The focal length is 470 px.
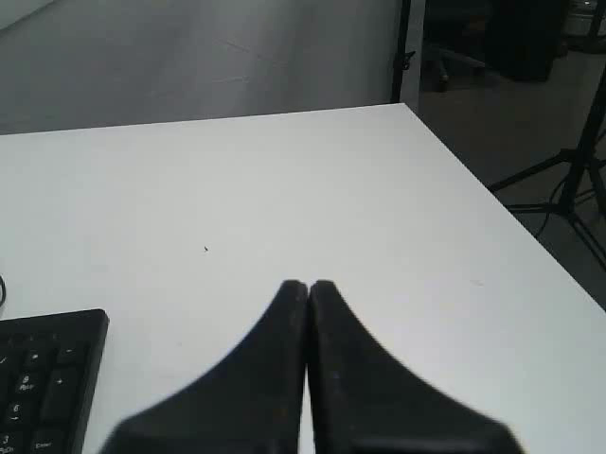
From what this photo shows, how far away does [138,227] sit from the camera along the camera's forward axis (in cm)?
43.0

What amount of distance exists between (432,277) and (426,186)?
138 mm

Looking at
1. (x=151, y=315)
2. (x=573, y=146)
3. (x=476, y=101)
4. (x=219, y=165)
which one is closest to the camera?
(x=151, y=315)

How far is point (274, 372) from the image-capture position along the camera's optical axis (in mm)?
72

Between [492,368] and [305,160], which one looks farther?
[305,160]

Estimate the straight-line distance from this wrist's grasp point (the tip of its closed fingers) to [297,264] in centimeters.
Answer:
26.3

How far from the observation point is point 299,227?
0.43 m

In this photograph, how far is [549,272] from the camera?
37.1 cm

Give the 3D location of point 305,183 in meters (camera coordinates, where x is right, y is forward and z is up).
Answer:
(0.003, 0.490, 0.027)

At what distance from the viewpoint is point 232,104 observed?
3.326ft

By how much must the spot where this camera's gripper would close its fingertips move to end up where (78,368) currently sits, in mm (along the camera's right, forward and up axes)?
(-134, 160, -61)

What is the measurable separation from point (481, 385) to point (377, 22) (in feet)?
3.01

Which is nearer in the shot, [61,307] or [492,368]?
[492,368]

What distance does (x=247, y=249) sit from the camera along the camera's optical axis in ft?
1.31

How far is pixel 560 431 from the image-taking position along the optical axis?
0.863 feet

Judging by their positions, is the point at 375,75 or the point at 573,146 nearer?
the point at 375,75

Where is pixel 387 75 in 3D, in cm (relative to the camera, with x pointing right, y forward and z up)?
(20.7, 113.2, 32.2)

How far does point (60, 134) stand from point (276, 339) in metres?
0.61

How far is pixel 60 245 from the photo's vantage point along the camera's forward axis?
40.9cm

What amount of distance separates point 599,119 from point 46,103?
50.83 inches

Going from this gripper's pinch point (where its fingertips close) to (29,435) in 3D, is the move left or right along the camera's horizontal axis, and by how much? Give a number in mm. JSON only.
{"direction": "left", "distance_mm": 143}

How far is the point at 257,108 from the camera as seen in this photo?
1033 mm

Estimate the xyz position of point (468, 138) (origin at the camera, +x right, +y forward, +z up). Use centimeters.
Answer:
(77.8, 219.5, 32.7)

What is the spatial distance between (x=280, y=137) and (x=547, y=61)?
9.293ft

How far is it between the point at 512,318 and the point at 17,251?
0.40 metres

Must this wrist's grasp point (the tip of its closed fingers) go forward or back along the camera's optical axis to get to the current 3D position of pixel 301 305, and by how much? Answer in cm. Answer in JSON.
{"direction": "back", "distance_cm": 2.1}

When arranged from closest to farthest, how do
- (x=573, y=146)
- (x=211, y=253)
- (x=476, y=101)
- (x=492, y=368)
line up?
(x=492, y=368)
(x=211, y=253)
(x=573, y=146)
(x=476, y=101)
